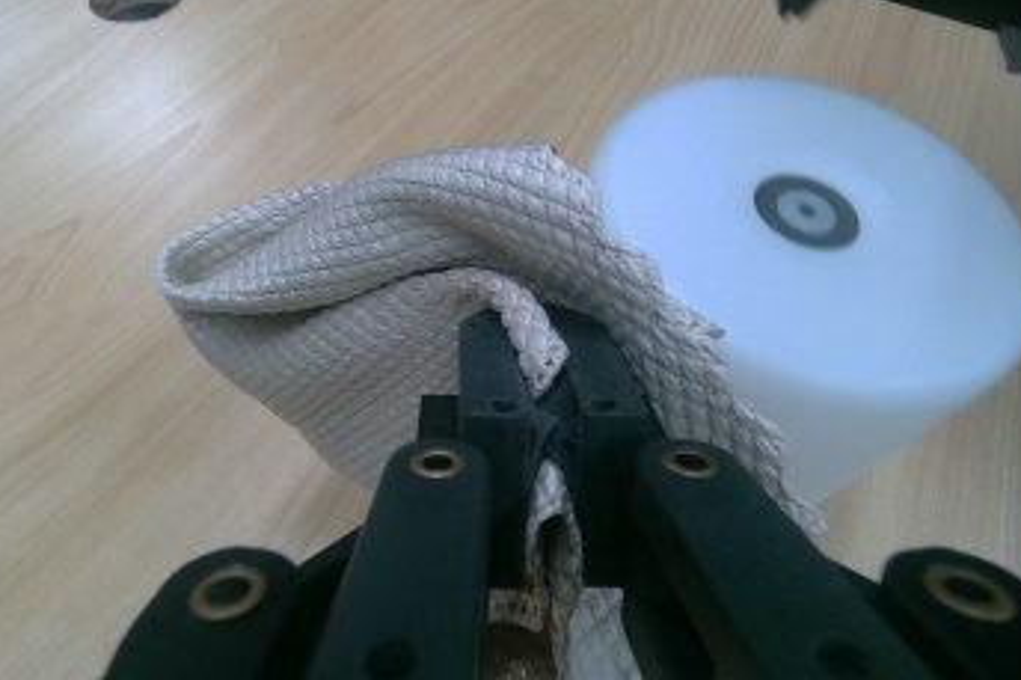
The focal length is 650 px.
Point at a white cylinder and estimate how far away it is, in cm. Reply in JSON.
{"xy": [838, 265], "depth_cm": 11.4}
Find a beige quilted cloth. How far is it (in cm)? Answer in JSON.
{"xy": [381, 304], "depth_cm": 10.0}
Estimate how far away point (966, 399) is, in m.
0.104
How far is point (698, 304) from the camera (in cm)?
9.7
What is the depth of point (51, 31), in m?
0.336
